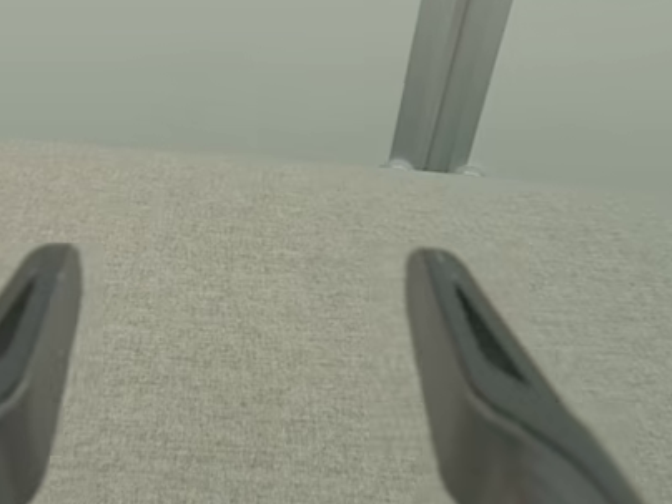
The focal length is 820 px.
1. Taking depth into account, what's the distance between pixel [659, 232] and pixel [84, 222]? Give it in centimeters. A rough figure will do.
29 cm
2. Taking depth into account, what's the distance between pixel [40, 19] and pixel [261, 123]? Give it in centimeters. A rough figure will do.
22 cm
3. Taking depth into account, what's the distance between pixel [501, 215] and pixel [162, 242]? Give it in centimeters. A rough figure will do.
18 cm
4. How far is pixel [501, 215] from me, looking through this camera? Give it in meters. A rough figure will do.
0.43 m
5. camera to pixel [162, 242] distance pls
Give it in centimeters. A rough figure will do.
35 cm
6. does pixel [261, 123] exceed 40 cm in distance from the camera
yes
